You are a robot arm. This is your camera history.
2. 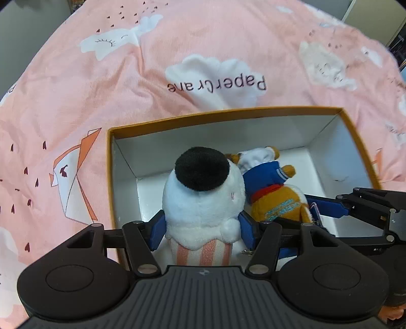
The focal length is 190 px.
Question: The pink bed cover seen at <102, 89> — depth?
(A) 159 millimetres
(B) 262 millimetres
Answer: B

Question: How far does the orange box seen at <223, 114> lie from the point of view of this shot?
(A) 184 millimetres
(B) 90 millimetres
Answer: A

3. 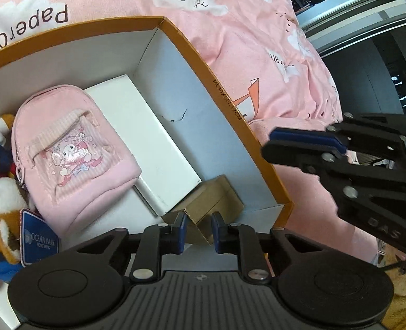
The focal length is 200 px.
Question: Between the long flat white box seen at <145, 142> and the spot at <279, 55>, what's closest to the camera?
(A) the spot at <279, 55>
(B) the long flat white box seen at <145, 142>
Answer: B

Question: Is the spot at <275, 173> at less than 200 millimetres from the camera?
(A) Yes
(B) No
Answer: A

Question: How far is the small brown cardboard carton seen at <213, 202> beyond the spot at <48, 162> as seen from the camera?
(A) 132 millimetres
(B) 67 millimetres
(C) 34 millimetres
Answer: B

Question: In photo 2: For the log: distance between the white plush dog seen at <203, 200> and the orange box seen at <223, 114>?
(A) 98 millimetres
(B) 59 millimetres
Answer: A

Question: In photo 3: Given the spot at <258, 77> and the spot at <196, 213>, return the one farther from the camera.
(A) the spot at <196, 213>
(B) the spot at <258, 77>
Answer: B

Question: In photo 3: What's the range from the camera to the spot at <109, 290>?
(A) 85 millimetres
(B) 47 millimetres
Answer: B

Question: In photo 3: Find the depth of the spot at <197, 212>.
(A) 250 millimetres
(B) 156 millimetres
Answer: B

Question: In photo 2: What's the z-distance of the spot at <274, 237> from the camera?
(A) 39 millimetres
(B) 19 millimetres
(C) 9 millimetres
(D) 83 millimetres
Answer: D

